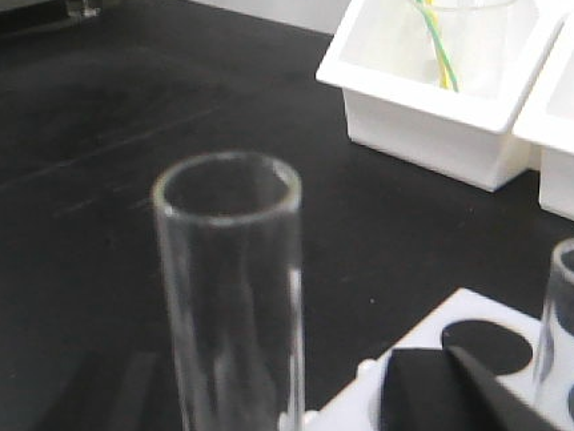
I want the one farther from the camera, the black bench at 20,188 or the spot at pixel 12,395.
I think the black bench at 20,188.
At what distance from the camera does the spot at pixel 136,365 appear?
About 10.1 cm.
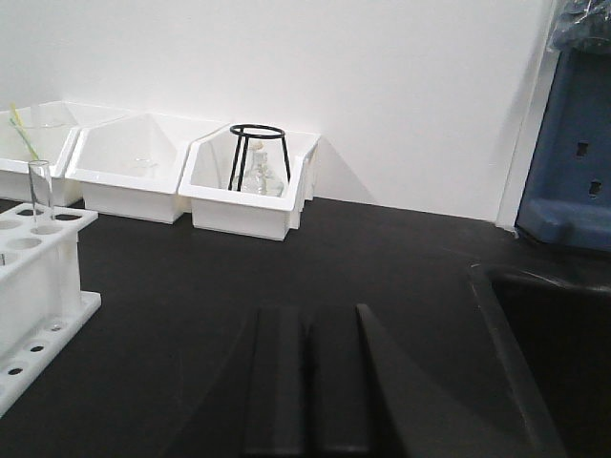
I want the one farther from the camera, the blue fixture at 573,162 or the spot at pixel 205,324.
I think the blue fixture at 573,162.
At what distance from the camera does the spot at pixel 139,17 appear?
About 78.8 cm.
